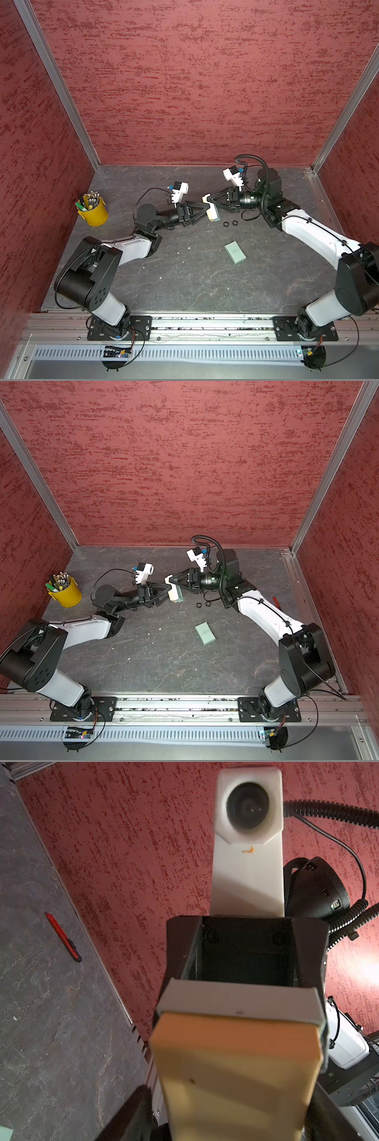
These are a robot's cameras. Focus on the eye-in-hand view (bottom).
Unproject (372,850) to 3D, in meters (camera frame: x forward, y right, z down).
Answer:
(0.638, 0.510, -0.263)

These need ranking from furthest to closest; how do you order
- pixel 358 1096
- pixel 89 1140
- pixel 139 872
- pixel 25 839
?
pixel 139 872, pixel 25 839, pixel 89 1140, pixel 358 1096

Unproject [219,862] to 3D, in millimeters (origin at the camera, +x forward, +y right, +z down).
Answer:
(150, 18, -50)

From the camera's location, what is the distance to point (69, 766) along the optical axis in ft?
2.161

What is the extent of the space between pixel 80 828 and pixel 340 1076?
758 millimetres

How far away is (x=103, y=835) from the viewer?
0.686 metres

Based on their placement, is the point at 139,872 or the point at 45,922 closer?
the point at 45,922

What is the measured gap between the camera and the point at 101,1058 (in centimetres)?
51.2

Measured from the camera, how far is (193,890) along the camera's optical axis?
0.697m

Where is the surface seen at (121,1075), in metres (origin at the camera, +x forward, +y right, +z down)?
(0.551, -0.134, 0.238)

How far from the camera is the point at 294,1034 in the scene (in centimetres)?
6.7

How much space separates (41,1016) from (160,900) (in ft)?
1.293

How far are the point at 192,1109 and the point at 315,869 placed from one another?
0.205m

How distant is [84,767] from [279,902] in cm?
70.6

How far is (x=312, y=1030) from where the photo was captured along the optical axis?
0.218 ft

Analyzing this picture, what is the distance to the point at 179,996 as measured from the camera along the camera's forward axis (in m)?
0.084

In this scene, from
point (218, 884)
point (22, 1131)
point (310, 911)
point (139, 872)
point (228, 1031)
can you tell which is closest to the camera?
point (228, 1031)

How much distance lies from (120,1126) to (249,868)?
129 mm

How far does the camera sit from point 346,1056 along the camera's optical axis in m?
0.337

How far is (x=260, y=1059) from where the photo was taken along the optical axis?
66 mm

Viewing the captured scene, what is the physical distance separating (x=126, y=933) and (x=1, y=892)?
31.9cm

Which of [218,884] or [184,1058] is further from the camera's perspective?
[218,884]

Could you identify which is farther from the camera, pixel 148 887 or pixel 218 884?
pixel 148 887
